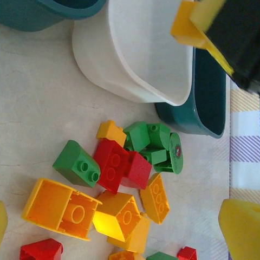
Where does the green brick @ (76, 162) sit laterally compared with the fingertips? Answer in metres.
0.030 left

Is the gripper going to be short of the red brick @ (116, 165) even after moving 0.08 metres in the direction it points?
yep

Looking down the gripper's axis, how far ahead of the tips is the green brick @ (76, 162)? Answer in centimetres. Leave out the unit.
8.1

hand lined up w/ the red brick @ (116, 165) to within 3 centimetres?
nope

